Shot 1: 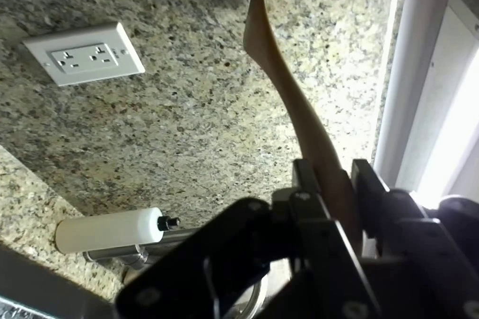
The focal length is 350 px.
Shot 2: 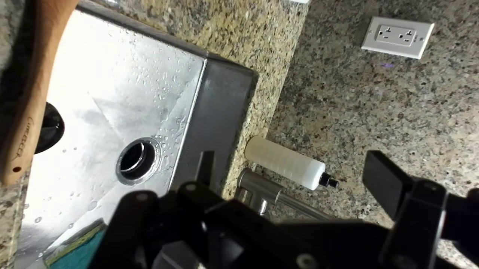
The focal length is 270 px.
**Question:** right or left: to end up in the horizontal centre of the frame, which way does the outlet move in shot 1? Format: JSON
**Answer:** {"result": "right"}

